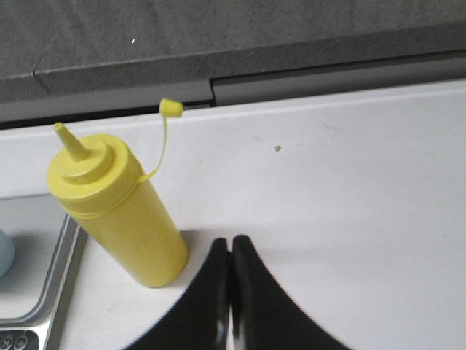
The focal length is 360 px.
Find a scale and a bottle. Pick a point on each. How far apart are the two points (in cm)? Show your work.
Scale: pixel (36, 287), depth ≈ 33.9 cm
Bottle: pixel (97, 180), depth ≈ 23.9 cm
Offset in the image plane ≈ 14.0 cm
Depth offset = 33.9 - 23.9 = 10.0 cm
Distance = √(offset in the image plane² + depth offset²) = √(14.0² + 10.0²) = 17.2 cm
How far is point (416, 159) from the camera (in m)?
0.409
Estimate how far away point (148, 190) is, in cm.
27.6
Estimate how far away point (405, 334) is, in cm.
30.0
